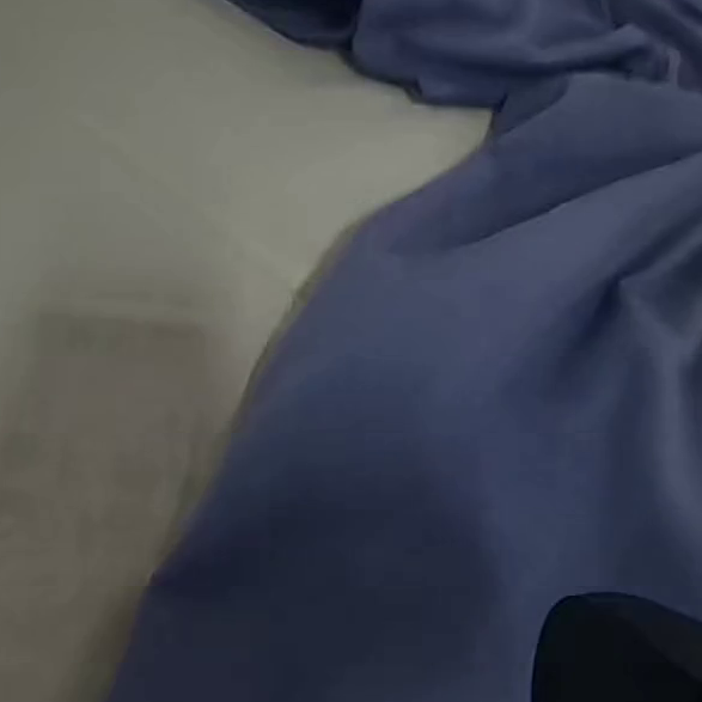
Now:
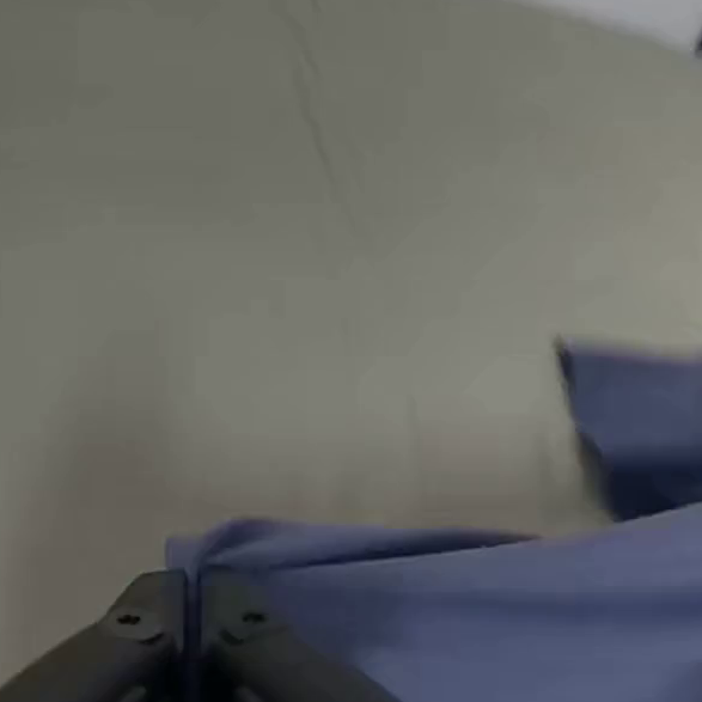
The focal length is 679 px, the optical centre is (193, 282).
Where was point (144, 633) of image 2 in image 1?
on the gripper
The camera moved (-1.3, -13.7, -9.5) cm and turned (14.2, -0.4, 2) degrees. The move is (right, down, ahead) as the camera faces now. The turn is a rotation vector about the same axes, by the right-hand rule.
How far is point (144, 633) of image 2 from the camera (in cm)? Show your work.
Same point in image 1: it moves with the camera, so can't triangulate
Depth: about 9.0 cm
